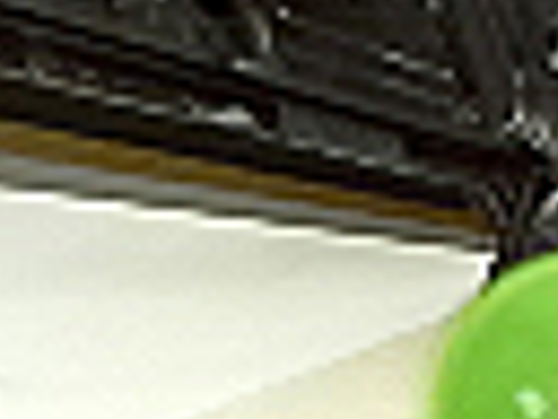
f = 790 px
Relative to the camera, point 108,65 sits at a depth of 0.44m.
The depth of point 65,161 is 0.42m.
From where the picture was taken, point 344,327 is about 0.88m away.
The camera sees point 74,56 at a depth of 0.43m.
